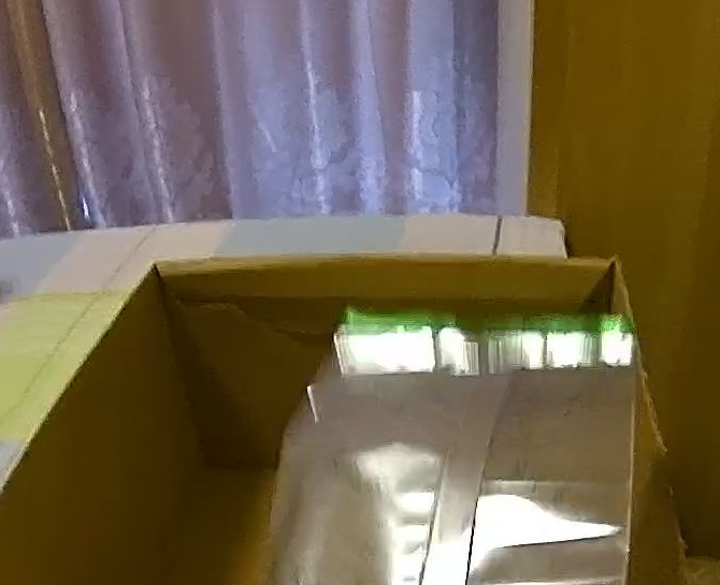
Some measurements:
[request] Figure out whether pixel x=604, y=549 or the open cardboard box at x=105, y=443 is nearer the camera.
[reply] pixel x=604, y=549
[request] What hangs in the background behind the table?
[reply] A light purplish curtain
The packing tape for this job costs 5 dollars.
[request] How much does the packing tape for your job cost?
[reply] 5 dollars
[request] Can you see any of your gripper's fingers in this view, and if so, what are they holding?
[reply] No gripper fingers are clearly visible
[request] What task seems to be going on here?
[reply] Packing or unpacking a box
